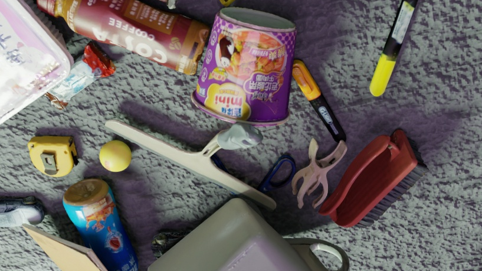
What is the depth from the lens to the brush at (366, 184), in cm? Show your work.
Edge pixels: (414, 141), (333, 221)
Physical span across the line of sight ≈ 14.1 cm
Span in pixels = √((414 − 333)² + (221 − 141)²) = 114 px
Focal length ≈ 540 px
Depth = focal length × physical span / span in pixels = 540 × 14.1 / 114 = 66.8 cm
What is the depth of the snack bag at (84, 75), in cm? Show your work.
Edge pixels: (50, 102), (105, 54)
Physical span across the line of sight ≈ 8.6 cm
Span in pixels = √((105 − 50)² + (102 − 54)²) = 73 px
Depth = focal length × physical span / span in pixels = 540 × 8.6 / 73 = 63.6 cm
